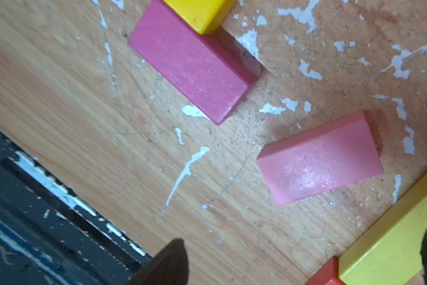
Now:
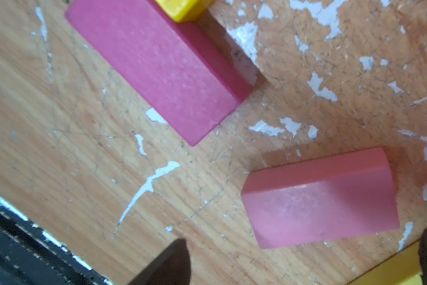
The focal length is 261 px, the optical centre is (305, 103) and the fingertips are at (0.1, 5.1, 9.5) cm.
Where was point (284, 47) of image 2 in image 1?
[278, 44]
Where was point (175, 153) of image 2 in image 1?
[205, 139]
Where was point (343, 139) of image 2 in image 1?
[331, 109]
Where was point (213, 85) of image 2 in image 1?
[229, 75]
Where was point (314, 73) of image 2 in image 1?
[302, 60]
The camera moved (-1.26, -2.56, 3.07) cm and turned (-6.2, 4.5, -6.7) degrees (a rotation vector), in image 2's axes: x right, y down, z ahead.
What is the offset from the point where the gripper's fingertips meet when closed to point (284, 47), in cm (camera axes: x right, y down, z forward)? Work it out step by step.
In image 1: (278, 44)
Lens distortion: small
With the camera's turn undone = (278, 44) rotated by (6.2, -4.5, 6.7) degrees = (265, 9)
Disparity in y = 9 − 47 = -38 px
Pixels from centre = 9 − 103 = -94 px
Depth = (focal length × move down − pixels from centre × move ahead) ÷ disparity = (261 × (-2.56) − (-94) × 3.07) ÷ (-38) = (-668.16 − (-288.58)) ÷ (-38) = -379.58 ÷ (-38) = 10.0 cm
Right of the camera = (x − centre x) × depth ÷ focal length = (284 − 305) × 10.0 ÷ 261 = -0.8 cm
Down from the camera = (y − centre y) × depth ÷ focal length = (47 − 103) × 10.0 ÷ 261 = -2.1 cm
From the fingertips = (right, down, depth) − fingertips = (-0.8, -2.1, 10.0) − (0.1, 5.1, 9.5) = (-0.9, -7.2, 0.5) cm
If I closed now, would that point be between the fingertips? no
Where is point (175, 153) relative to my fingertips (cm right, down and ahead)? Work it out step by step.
In image 1: (205, 139)
Lens distortion: small
With the camera's turn undone = (205, 139) rotated by (6.2, -4.5, 6.7) degrees = (180, 98)
Disparity in y = 98 − 153 = -55 px
Pixels from centre = 98 − 103 = -5 px
Depth = (focal length × move down − pixels from centre × move ahead) ÷ disparity = (261 × (-2.56) − (-5) × 3.07) ÷ (-55) = (-668.16 − (-15.35)) ÷ (-55) = -652.81 ÷ (-55) = 11.9 cm
Right of the camera ≈ -5.9 cm
Down from the camera ≈ 2.1 cm
From the fingertips = (right, down, depth) − fingertips = (-5.9, 2.1, 11.9) − (0.1, 5.1, 9.5) = (-6.0, -3.0, 2.4) cm
If I closed now, would that point be between the fingertips? no
